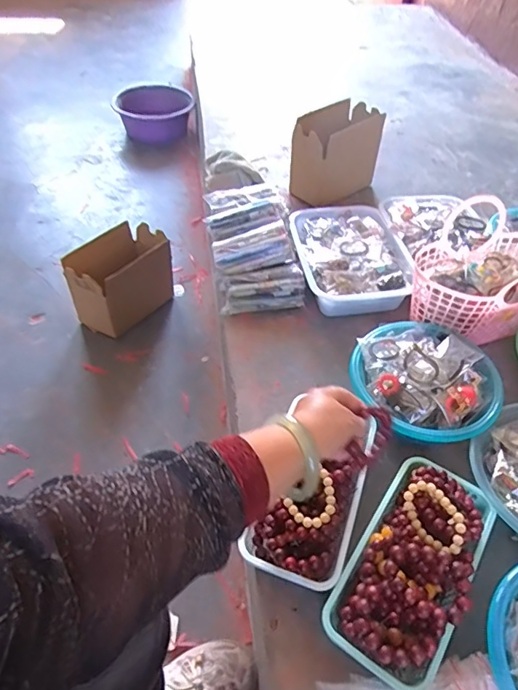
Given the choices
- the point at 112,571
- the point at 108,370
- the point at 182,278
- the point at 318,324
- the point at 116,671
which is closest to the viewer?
the point at 112,571

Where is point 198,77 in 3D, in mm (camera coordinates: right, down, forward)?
(-199, -877, 1603)

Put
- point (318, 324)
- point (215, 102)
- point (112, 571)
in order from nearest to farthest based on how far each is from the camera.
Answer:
point (112, 571), point (318, 324), point (215, 102)

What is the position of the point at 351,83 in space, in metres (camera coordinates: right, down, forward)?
(0.316, -0.897, 1.671)

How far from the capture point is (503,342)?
34.35 inches

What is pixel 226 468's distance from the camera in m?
0.36

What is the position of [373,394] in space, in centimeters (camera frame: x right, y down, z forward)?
(17.3, 7.4, 73.6)

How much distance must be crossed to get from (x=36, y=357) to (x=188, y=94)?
1.08m

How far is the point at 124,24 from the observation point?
7.024 feet

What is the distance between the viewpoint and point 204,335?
3.721 ft

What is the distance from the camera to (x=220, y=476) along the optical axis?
35.3cm

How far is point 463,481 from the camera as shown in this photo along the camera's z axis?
659mm

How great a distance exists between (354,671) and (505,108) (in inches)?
66.20

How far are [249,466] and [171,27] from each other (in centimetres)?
235.4

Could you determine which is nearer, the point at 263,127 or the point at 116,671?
the point at 116,671

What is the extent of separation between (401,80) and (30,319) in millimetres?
1472

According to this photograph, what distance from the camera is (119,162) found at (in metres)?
1.51

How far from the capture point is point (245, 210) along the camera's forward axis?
0.97m

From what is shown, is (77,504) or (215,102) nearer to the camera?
(77,504)

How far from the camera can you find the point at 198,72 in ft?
5.34

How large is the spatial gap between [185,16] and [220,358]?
185.6cm

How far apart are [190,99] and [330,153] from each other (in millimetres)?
827

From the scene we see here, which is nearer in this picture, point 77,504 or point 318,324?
point 77,504
